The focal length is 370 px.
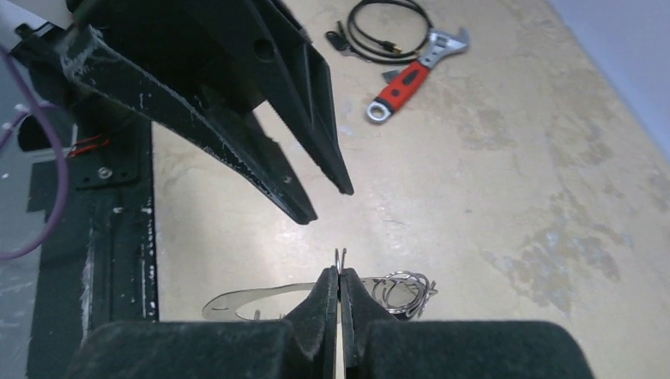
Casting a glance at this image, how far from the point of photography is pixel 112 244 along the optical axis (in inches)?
16.10

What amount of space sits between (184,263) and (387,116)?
12.60 inches

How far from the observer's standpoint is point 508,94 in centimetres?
57.1

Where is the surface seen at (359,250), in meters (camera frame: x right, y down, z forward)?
(0.028, 0.071, 0.429)

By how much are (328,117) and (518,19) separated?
2.081 feet

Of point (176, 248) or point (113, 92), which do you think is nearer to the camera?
point (113, 92)

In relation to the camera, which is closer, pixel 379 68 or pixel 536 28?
pixel 379 68

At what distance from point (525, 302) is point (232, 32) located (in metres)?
0.42

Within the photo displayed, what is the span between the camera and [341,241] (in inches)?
17.06

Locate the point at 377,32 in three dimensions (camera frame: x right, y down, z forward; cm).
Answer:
(6.9, -25.9, 61.6)

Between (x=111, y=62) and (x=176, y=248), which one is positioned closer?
(x=111, y=62)

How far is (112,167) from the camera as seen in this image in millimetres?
447

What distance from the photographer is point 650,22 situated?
0.56m

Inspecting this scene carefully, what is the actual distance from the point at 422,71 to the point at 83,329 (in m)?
0.53

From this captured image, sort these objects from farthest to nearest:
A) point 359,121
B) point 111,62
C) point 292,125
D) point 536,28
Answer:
point 536,28, point 359,121, point 292,125, point 111,62

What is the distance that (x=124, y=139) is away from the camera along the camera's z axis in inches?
18.37

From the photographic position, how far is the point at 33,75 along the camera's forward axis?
1.210 feet

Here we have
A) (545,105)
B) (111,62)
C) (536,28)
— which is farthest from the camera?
(536,28)

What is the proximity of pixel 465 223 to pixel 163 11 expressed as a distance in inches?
15.90

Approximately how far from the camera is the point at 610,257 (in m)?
0.45

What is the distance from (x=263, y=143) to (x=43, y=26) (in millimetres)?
296

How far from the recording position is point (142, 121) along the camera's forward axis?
48.6 cm

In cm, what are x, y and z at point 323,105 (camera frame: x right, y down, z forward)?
(-0.6, -4.5, 20.1)
